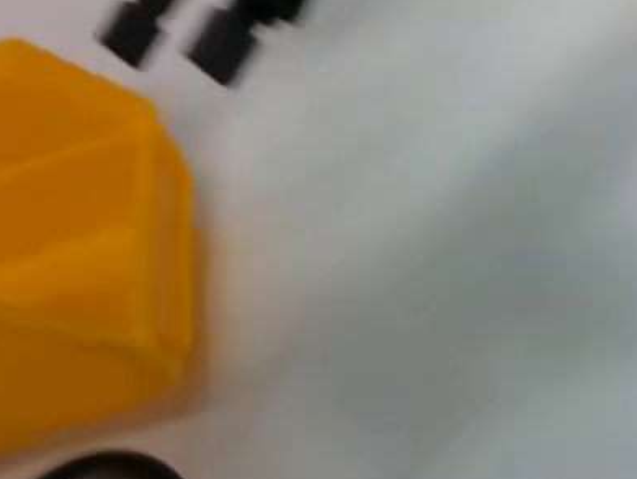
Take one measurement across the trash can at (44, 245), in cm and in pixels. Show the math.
True size ≈ 18.4 cm
Endpoints: (44, 51), (44, 443)
Size in pixels = 443 - 51 = 392 px
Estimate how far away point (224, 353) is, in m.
0.482
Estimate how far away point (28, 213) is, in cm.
51.8
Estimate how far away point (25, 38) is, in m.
0.700
